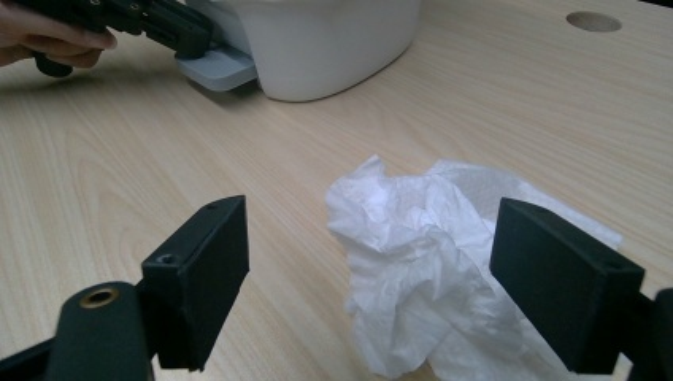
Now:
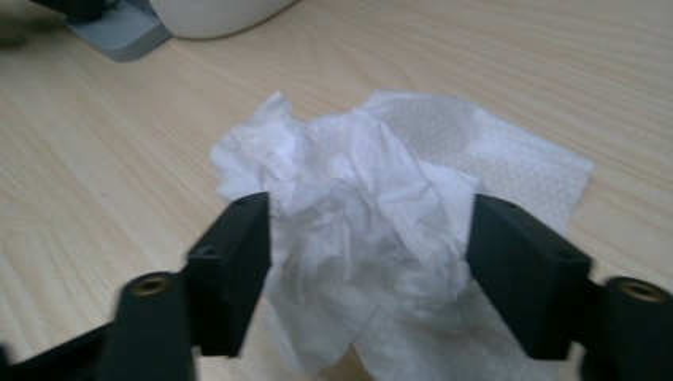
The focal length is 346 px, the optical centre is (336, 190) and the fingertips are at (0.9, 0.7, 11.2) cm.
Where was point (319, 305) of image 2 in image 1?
[407, 320]
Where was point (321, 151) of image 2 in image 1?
[401, 203]
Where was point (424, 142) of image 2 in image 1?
[480, 204]
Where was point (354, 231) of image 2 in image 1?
[446, 263]
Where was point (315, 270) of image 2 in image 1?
[409, 291]
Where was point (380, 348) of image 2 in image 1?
[454, 358]
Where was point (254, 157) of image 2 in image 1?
[356, 203]
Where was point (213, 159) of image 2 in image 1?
[327, 201]
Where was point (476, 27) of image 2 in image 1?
[519, 114]
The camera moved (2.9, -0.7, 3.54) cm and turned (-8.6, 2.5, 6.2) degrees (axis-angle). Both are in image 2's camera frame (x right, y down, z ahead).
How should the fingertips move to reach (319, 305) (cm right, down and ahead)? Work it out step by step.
Match in image 1: (407, 320)
Lens distortion: small
Without the rotation = (407, 320) rotated by (8.6, -2.5, -6.2) degrees = (399, 256)
Disparity in x = 399 - 319 = 80 px
Pixels from centre = 399 - 336 = 63 px
Depth = (focal length * move right - pixels from centre * move ahead) / disparity = (346 * 2.9 - 63 * 3.54) / 80 = (1003.4 - 223.02) / 80 = 780.38 / 80 = 9.8 cm
Right of the camera = (x - centre x) * depth / focal length = (319 - 336) * 9.8 / 346 = -0.5 cm
Down from the camera = (y - centre y) * depth / focal length = (305 - 190) * 9.8 / 346 = 3.3 cm
From the fingertips = (right, down, depth) - fingertips = (-0.5, 3.3, 9.8) - (0.9, 0.7, 11.2) = (-1.4, 2.6, -1.4) cm
Between the fingers? no
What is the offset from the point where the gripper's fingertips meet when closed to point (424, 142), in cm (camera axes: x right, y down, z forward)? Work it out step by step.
Match in image 1: (480, 204)
Lens distortion: small
Without the rotation = (480, 204) rotated by (8.6, -2.5, -6.2) degrees = (462, 137)
Disparity in x = 462 - 424 = 38 px
Pixels from centre = 462 - 336 = 126 px
Depth = (focal length * move right - pixels from centre * move ahead) / disparity = (346 * 2.9 - 126 * 3.54) / 38 = (1003.4 - 446.04) / 38 = 557.36 / 38 = 14.7 cm
Right of the camera = (x - centre x) * depth / focal length = (424 - 336) * 14.7 / 346 = 3.7 cm
Down from the camera = (y - centre y) * depth / focal length = (142 - 190) * 14.7 / 346 = -2.0 cm
From the fingertips = (right, down, depth) - fingertips = (3.7, -2.0, 14.7) - (0.9, 0.7, 11.2) = (2.8, -2.7, 3.5) cm
Between the fingers? no
